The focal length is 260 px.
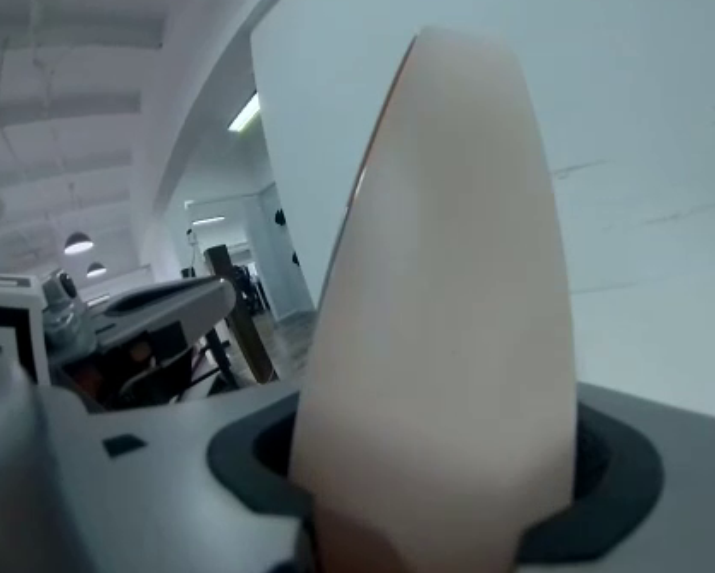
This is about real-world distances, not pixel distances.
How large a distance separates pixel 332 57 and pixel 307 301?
14.961 feet

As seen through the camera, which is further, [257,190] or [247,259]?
[247,259]

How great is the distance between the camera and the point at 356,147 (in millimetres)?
735

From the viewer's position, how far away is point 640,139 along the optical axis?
0.856 ft

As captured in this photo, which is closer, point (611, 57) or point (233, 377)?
point (611, 57)

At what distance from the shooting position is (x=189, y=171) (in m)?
4.105

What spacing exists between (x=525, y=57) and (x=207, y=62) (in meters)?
1.743

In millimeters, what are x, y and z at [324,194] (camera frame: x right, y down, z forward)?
(-126, -322, 891)

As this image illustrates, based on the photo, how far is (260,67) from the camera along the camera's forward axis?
930 mm

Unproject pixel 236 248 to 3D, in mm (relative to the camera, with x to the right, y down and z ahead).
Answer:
(-2399, -685, 5080)

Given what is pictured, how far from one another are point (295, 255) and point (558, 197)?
181.26 inches

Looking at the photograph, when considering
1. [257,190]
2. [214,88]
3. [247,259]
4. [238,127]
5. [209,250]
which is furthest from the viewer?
[247,259]

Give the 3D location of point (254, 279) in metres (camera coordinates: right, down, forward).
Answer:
(-2.303, -0.116, 5.828)

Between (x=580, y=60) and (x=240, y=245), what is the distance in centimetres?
551.9

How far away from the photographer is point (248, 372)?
3144mm

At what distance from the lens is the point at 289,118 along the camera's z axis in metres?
0.894

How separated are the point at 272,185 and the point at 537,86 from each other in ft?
15.856

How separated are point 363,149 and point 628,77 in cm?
71.3

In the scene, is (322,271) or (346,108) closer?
(346,108)

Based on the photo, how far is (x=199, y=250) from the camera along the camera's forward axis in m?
4.475

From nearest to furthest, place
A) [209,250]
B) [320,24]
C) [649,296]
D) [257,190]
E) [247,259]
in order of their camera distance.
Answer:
[649,296] → [320,24] → [209,250] → [257,190] → [247,259]

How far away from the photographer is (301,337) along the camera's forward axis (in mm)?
3701

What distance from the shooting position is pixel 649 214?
0.987 feet
